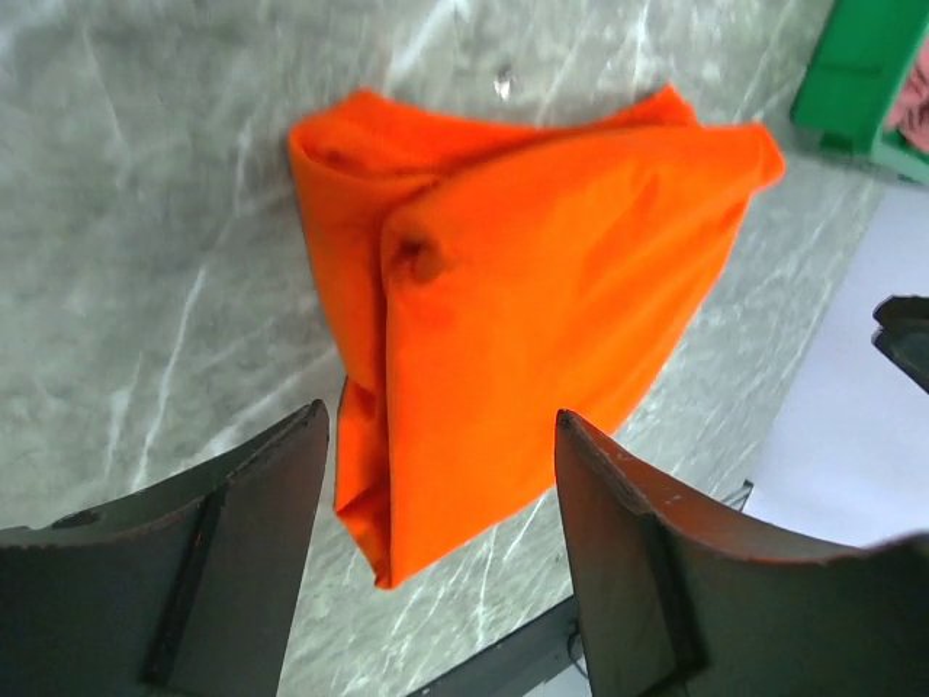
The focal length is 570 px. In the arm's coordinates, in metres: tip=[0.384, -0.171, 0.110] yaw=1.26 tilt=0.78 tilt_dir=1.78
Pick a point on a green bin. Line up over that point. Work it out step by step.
Green bin: pixel (857, 74)
Going straight down, the gripper lands at: (280, 299)
Offset right in the image ≈ 0.384 m
Offset up in the image ≈ 0.066 m
Image right, in the arm's axes = (cos(yaw), sin(yaw)) = (cos(1.26), sin(1.26)) = (0.306, 0.952)
Image up, in the arm's axes = (-sin(yaw), cos(yaw)) = (-0.952, 0.306)
Move = offset right × image right + offset up × image up = 0.384 × (0.306, 0.952) + 0.066 × (-0.952, 0.306) = (0.055, 0.386) m
Target = tip + move = (0.384, -0.171) + (0.055, 0.386) = (0.439, 0.215) m
Length of the move = √(0.055² + 0.386²) = 0.390 m
Lined up to begin with (within 0.02 m)? 0.390 ≥ 0.02, so no
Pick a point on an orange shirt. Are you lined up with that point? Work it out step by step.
Orange shirt: pixel (537, 291)
Going straight down, the gripper lands at: (280, 299)
Offset right in the image ≈ 0.089 m
Offset up in the image ≈ -0.005 m
Image right, in the arm's axes = (cos(yaw), sin(yaw)) = (cos(1.26), sin(1.26)) = (0.306, 0.952)
Image up, in the arm's axes = (-sin(yaw), cos(yaw)) = (-0.952, 0.306)
Move = offset right × image right + offset up × image up = 0.089 × (0.306, 0.952) + (-0.005) × (-0.952, 0.306) = (0.032, 0.083) m
Target = tip + move = (0.384, -0.171) + (0.032, 0.083) = (0.416, -0.088) m
Length of the move = √(0.032² + 0.083²) = 0.089 m
Lined up (within 0.02 m)? 0.089 ≥ 0.02, so no
